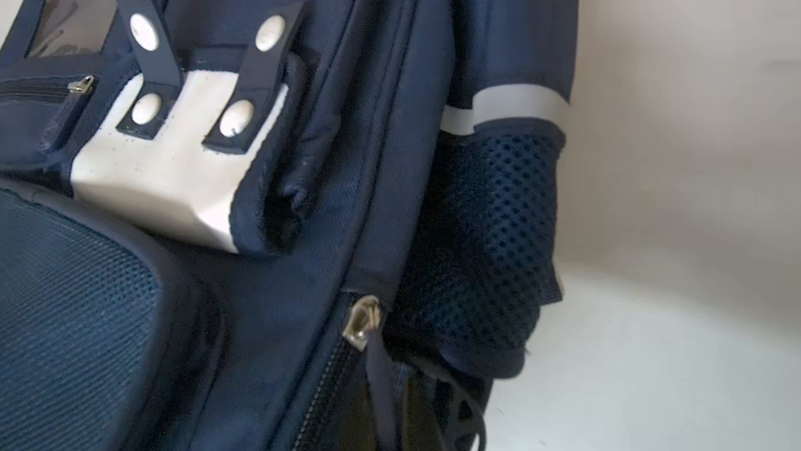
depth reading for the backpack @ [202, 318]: 109 mm.
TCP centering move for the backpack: Left by 50 mm, then up by 8 mm.
